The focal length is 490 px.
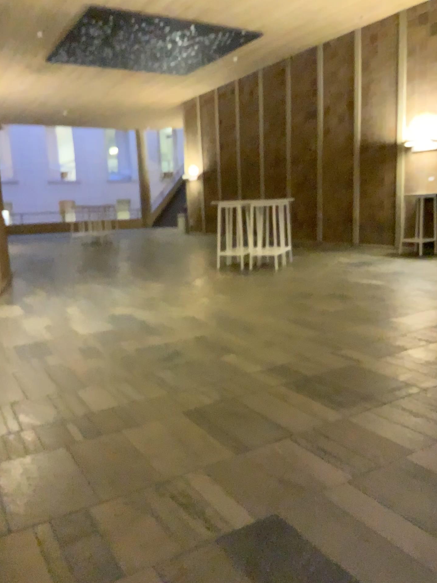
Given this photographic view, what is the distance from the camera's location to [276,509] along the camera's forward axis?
6.34ft

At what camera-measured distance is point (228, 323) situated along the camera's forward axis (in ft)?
15.7

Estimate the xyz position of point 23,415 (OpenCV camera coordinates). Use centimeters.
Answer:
(-114, 73, 290)

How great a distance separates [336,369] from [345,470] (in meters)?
1.30

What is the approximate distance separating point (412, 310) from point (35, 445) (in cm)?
371

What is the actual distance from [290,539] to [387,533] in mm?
347

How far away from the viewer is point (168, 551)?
1739mm

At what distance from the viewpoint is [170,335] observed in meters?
4.50

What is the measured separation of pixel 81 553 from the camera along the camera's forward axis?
1740mm

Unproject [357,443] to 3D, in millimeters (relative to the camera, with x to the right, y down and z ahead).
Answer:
(682, 748, 2440)

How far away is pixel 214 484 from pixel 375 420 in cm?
103

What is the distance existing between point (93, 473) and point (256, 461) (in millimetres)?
747

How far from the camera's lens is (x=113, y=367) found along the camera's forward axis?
12.2 ft

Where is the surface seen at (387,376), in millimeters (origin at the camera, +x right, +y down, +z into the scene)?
(1116, 565, 3279)

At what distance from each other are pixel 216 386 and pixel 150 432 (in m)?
0.74

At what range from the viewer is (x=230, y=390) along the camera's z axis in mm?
3182

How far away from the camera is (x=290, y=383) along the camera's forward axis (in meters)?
3.25

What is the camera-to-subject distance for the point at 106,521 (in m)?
1.91
